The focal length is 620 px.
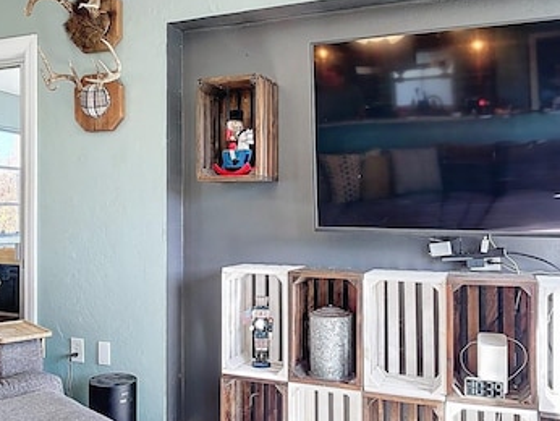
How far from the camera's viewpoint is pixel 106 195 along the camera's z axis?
3021 millimetres

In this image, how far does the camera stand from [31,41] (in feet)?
10.3

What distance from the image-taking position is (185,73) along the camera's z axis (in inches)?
121

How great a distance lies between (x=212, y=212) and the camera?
119 inches

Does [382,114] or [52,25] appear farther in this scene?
[52,25]

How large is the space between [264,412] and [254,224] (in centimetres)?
88

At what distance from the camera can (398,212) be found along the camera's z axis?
2.49m

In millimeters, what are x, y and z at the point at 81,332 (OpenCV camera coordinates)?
(-1007, 619, 3065)

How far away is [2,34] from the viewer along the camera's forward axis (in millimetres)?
3224

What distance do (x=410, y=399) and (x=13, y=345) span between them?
1630 mm

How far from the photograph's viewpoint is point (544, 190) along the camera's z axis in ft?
7.50

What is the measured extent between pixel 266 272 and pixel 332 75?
87 centimetres

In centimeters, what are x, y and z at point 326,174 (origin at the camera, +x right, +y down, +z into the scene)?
(19, -15, 259)

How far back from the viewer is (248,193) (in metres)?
2.94

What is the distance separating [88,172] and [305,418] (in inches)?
62.2

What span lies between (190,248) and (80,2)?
1.35m

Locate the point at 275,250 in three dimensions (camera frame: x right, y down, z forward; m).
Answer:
(-0.02, 0.18, 2.90)

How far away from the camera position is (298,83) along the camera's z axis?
2.85 m

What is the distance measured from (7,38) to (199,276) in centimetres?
166

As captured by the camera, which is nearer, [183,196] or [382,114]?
[382,114]

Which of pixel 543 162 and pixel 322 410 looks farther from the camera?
pixel 322 410
